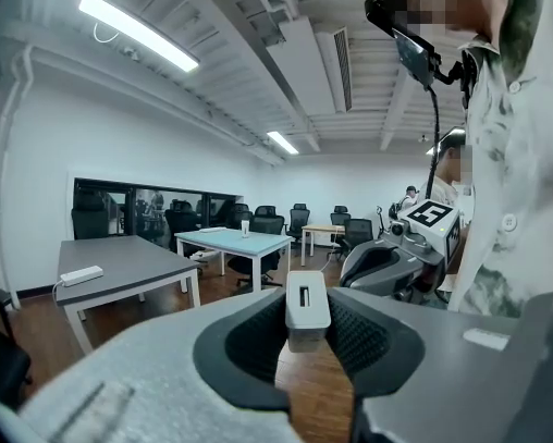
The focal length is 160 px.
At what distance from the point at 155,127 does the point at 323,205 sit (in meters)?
3.557

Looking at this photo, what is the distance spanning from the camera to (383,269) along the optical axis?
0.157 metres

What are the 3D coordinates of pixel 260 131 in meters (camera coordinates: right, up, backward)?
(-0.388, 1.986, -3.341)

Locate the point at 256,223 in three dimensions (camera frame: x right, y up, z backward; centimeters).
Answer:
(-25.5, -2.8, -208.1)

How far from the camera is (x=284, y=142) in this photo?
2.688 meters

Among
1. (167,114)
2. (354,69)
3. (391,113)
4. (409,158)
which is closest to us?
(354,69)

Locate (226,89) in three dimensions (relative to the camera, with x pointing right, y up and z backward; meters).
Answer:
(-0.802, 1.946, -2.024)

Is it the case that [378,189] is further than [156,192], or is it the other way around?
[378,189]

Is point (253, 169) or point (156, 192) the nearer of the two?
point (156, 192)

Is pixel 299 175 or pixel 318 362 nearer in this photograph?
pixel 318 362

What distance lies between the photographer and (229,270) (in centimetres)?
255.7

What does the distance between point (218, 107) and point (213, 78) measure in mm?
728

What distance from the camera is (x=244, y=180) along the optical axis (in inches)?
155.96

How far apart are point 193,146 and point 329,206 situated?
3062mm

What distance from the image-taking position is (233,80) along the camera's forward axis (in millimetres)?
1807

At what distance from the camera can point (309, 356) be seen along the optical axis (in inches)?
43.44

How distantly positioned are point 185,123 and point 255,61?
175.0cm

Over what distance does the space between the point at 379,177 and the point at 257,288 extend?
339.2 centimetres

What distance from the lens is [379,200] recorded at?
315.9 centimetres

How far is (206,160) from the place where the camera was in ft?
9.541

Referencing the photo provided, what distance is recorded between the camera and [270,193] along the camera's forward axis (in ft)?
14.251

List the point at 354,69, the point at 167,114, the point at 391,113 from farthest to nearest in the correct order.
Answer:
1. the point at 167,114
2. the point at 391,113
3. the point at 354,69

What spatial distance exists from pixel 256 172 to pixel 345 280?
443.6cm
